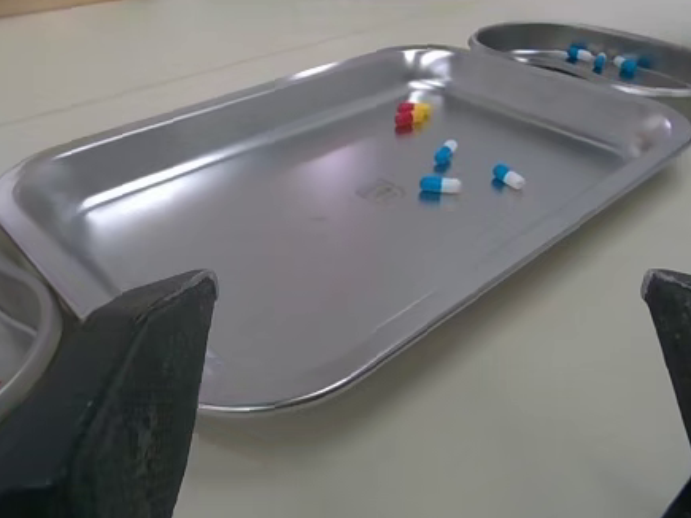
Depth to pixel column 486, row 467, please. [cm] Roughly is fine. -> Roughly 18 centimetres from the viewpoint.
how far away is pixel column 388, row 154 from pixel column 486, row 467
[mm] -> Straight line: 199 millimetres.
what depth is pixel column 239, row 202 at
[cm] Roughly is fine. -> Approximately 30 centimetres.
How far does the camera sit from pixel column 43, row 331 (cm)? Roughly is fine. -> 20 centimetres.
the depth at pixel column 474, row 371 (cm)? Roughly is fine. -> About 21 centimetres from the camera.
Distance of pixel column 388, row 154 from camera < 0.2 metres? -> no
